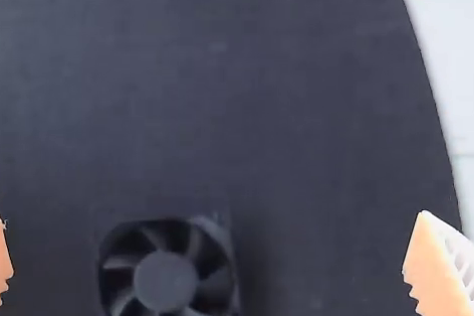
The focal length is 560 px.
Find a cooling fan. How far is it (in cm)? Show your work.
Pixel: (166, 281)
Edges: (101, 287), (235, 277)
Size in the image = sqrt((235 - 101)^2 + (287 - 277)^2) = 134 px
Physical size ≈ 9.0 cm
Distance = focal length * physical size / size in the image = 560 * 9.0 / 134 = 37.6 cm
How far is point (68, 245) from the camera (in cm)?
39.6
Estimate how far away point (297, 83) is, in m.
0.465
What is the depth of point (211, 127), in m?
0.443
